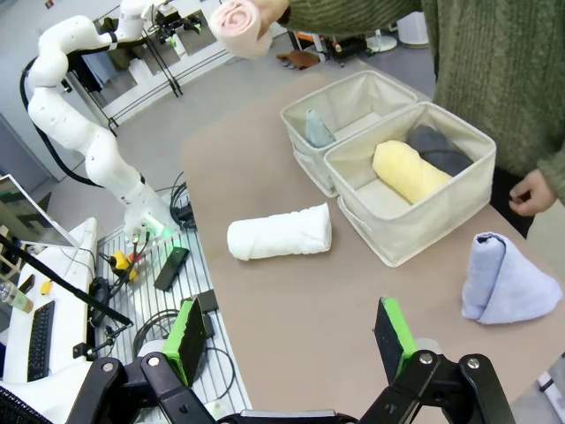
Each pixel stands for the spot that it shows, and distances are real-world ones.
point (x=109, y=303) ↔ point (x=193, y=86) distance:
353.1 cm.
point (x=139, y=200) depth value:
97.8 cm.
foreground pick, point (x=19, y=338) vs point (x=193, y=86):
Point (x=19, y=338).
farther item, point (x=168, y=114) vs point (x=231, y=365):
Point (x=168, y=114).
